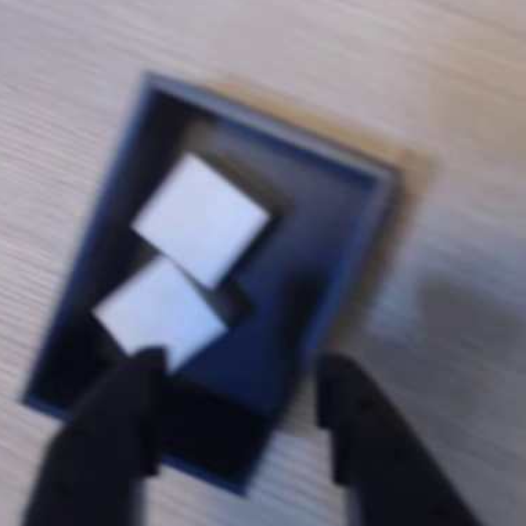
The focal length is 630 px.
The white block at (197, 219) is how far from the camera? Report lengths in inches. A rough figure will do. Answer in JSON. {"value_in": 6}
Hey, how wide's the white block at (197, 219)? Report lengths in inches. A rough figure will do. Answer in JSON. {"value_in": 1}
